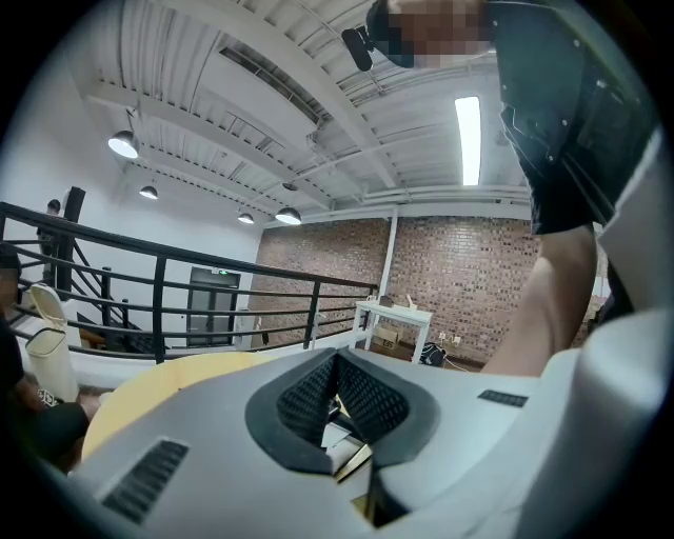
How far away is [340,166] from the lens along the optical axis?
3.114 m

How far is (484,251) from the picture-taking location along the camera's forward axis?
2556 mm

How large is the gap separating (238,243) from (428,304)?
7.753 metres

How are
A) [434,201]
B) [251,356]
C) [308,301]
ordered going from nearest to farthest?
[251,356], [434,201], [308,301]

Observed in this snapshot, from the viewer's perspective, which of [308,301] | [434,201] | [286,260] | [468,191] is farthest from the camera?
[286,260]

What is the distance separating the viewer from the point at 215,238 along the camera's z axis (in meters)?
5.826

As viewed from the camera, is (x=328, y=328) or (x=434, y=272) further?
(x=328, y=328)

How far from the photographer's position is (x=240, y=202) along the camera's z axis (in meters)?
6.310

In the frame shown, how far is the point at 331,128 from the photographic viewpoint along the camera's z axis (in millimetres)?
2208

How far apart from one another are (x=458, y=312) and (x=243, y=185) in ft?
23.336

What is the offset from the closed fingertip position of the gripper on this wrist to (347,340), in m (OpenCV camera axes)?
(0.144, 1.281, 2.720)

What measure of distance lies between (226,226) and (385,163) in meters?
6.849

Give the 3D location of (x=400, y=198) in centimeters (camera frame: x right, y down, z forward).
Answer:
(139.3, -161.3, 327.5)

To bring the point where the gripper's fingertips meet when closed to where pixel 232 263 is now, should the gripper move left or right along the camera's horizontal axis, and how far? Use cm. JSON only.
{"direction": "left", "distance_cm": 91.6}

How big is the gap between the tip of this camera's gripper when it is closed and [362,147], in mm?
2899

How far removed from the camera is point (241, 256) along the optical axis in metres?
6.867

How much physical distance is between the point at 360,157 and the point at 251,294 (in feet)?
10.446

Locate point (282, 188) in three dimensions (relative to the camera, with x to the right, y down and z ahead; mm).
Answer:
(-1834, -2645, 4703)

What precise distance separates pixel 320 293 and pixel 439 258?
3.404 metres

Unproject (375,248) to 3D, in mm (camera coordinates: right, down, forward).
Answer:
(951, -541, 4051)

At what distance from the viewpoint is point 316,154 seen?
8.117 ft

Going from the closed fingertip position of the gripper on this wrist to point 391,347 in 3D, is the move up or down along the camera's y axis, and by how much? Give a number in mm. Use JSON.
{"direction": "down", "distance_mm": 1582}

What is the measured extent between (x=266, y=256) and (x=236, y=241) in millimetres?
1607

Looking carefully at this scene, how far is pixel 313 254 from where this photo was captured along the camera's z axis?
5.345 metres

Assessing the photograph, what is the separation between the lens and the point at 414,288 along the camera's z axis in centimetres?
333.8

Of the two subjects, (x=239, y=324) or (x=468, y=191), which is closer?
(x=468, y=191)
